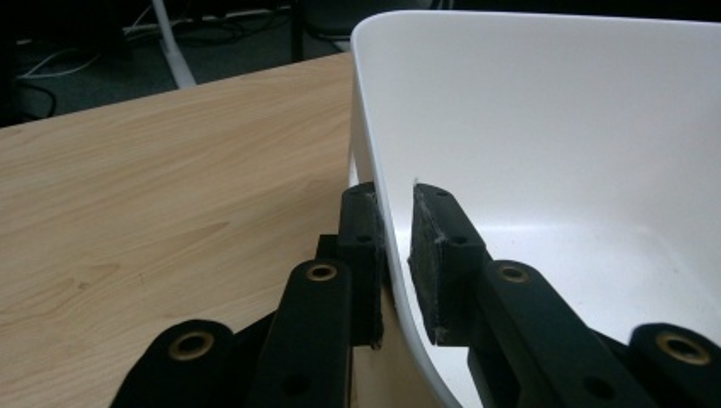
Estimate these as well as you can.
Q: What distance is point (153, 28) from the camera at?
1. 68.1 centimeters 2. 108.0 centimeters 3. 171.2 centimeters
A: 3. 171.2 centimeters
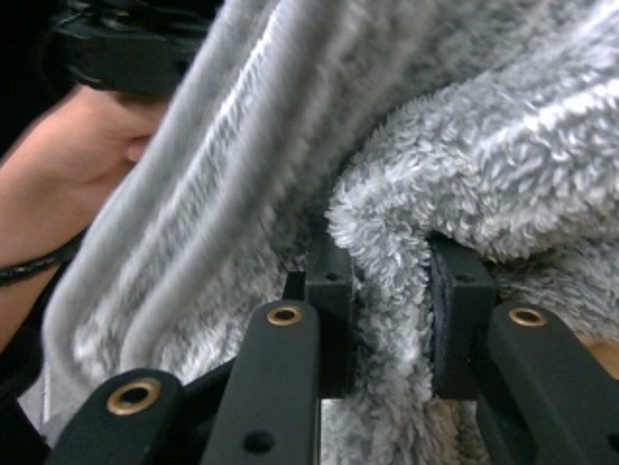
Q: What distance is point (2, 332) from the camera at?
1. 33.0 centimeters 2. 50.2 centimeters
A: 1. 33.0 centimeters
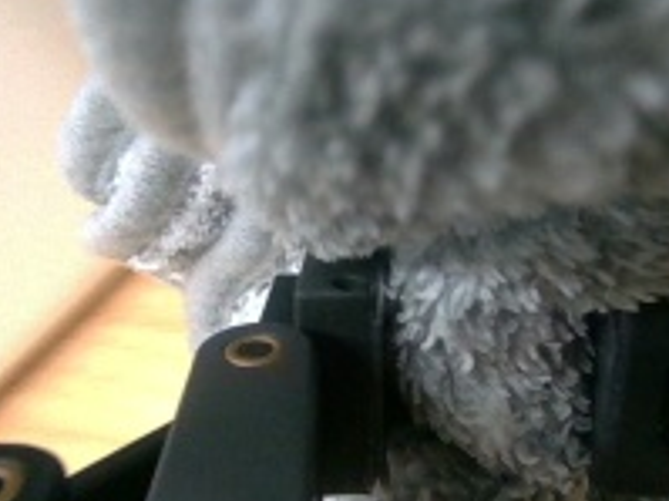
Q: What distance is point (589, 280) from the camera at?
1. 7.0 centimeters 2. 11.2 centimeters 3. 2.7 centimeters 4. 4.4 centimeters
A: 1. 7.0 centimeters
